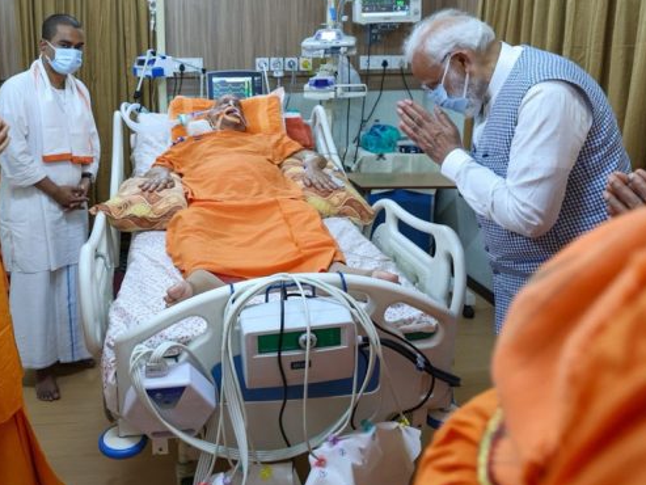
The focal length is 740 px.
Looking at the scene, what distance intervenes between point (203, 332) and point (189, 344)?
48mm

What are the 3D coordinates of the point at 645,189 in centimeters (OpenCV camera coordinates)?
(65, -11, 145)

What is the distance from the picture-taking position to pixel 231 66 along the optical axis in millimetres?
4687

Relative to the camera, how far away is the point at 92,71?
5.09 metres

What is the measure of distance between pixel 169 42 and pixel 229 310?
3.17 meters

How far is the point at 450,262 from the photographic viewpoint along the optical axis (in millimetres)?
2438

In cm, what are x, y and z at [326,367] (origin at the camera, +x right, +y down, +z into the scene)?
(1, 31, 181)

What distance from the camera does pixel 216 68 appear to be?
4672 mm

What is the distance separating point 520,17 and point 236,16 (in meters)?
1.76

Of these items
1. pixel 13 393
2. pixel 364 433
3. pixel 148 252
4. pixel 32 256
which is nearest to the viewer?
pixel 364 433

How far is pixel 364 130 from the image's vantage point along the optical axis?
16.4ft

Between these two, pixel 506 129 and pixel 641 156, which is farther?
pixel 641 156

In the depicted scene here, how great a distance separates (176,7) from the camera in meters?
4.50

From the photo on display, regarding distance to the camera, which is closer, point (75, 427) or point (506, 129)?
point (506, 129)

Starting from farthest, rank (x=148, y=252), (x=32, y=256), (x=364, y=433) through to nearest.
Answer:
(x=32, y=256), (x=148, y=252), (x=364, y=433)

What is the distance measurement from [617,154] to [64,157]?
2.52m

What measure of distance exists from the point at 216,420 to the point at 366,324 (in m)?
0.48

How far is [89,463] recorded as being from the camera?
295 cm

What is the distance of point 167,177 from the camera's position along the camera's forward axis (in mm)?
3404

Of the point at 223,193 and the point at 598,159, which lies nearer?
the point at 598,159

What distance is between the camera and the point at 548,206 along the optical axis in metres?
1.78

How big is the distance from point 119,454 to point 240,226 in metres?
1.32

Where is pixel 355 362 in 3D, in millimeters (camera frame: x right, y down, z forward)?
(82, 299, 1831)
